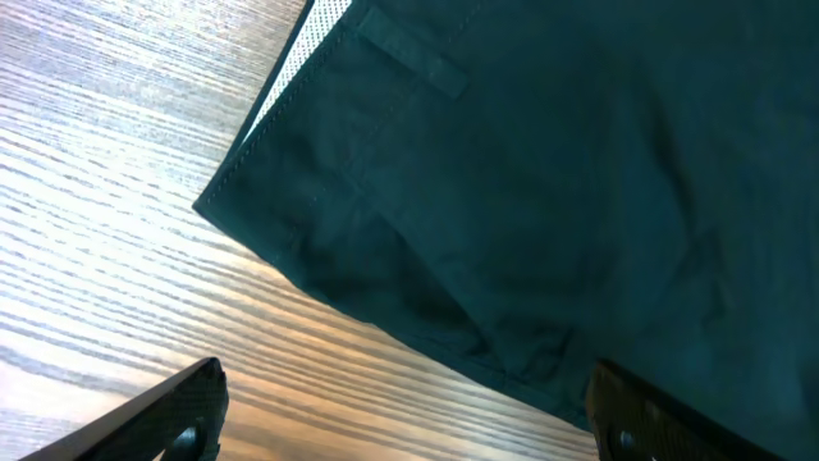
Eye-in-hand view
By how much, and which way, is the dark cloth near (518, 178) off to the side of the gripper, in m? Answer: The TCP must translate sideways to align with the dark cloth near (518, 178), by 0.051m right.
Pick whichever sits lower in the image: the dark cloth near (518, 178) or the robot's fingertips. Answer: The robot's fingertips are lower in the image.
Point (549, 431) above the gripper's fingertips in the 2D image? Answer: No.
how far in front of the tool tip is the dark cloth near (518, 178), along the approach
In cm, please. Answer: The fingertips would come level with the dark cloth near (518, 178) after a forward move of 11.2cm.
